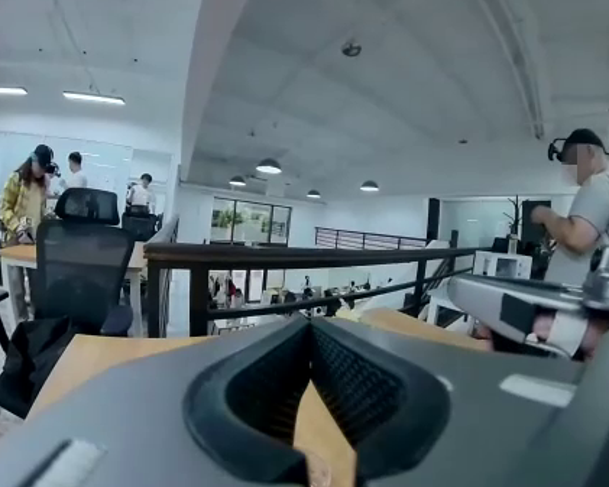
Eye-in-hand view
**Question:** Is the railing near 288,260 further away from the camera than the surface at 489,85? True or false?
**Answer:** false

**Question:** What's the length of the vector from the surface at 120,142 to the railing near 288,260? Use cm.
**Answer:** Roughly 533.6 cm.

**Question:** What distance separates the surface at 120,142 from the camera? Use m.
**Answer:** The depth is 3.654 m.

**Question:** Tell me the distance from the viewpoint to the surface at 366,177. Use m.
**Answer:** 6.495 m or so.

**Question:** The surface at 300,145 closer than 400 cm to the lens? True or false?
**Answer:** false

